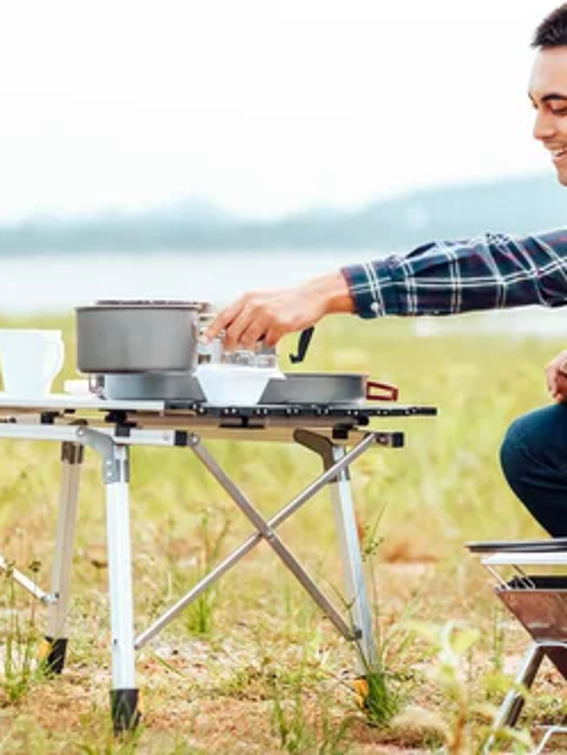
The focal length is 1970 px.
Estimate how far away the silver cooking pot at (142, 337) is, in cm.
353.1
